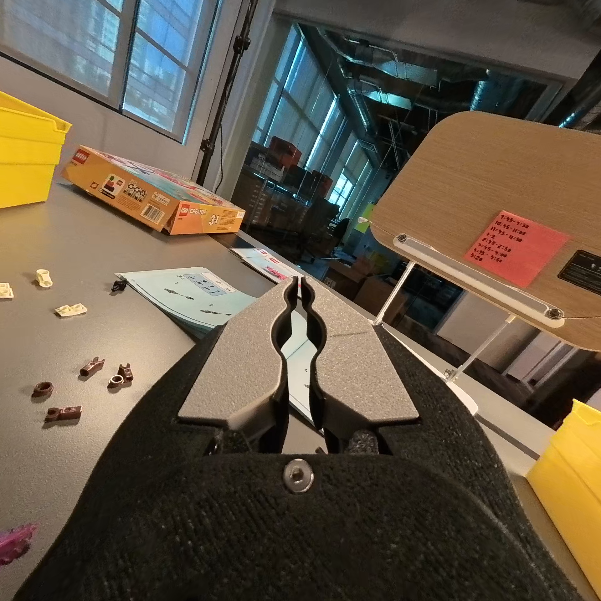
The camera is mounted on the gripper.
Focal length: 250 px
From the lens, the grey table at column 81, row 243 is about 284 millimeters away.
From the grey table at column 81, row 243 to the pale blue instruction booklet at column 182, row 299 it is 132 millimeters.
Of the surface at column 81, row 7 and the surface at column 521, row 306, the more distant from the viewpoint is the surface at column 81, row 7.
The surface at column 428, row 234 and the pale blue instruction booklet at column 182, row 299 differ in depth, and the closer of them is the pale blue instruction booklet at column 182, row 299.
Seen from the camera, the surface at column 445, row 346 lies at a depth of 3380 millimeters.
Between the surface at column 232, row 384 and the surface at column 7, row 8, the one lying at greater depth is the surface at column 7, row 8.
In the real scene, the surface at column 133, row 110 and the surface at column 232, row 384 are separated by 3571 millimeters, point to point.
